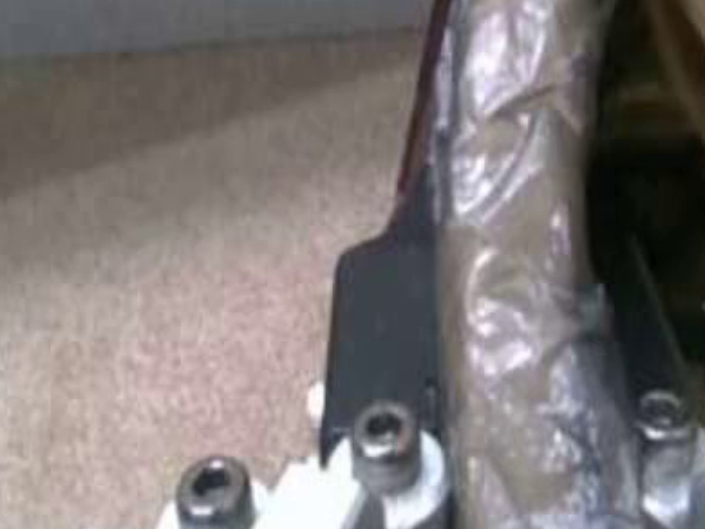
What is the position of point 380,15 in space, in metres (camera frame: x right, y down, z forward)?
(0.017, -0.113, 0.529)

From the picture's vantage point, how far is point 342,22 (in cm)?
53.5

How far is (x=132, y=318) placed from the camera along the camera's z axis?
1.696 feet

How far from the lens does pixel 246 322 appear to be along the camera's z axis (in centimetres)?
50.6

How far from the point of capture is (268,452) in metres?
0.477

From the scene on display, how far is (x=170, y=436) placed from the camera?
1.617ft

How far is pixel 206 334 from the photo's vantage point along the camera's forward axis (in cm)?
50.7

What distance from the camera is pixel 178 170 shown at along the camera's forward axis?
0.542 meters

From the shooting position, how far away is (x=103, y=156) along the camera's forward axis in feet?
1.809

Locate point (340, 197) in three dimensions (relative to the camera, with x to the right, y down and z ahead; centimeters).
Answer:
(-0.7, -3.0, 52.1)

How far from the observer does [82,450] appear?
49.6cm
